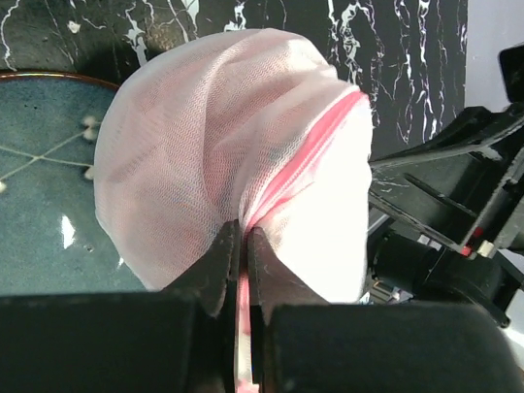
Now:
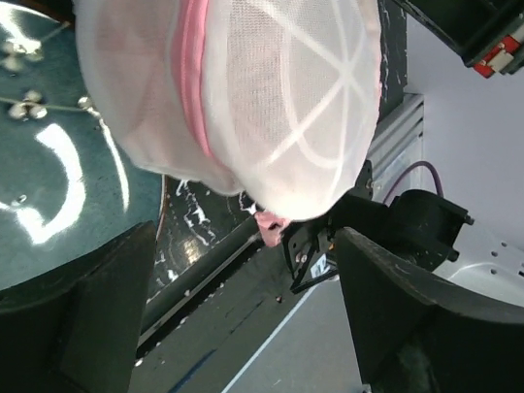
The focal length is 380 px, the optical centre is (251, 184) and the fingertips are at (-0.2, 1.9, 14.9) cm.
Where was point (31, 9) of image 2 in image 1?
[109, 89]
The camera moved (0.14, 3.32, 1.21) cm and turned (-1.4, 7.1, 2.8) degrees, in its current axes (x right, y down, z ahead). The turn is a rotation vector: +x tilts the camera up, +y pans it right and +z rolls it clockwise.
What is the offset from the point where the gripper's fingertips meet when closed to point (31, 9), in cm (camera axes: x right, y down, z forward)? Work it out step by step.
Match in image 1: (109, 89)
Lens distortion: small
With the camera's turn undone = (109, 89) rotated by (1.4, -7.1, -2.8) degrees = (46, 82)
Disparity in y = 82 − 9 = 73 px
Pixels from centre = 82 − 184 = -102 px
Depth = (focal length × move down − pixels from centre × move ahead) ÷ disparity = (380 × 3.32 − (-102) × 1.21) ÷ 73 = (1261.6 − (-123.42)) ÷ 73 = 1385.02 ÷ 73 = 19.0 cm
Right of the camera ≈ -11.2 cm
Down from the camera ≈ -8.8 cm
From the fingertips = (right, down, depth) − fingertips = (-11.2, -8.8, 19.0) − (-0.2, 1.9, 14.9) = (-11.0, -10.7, 4.1) cm
Between the fingers? no
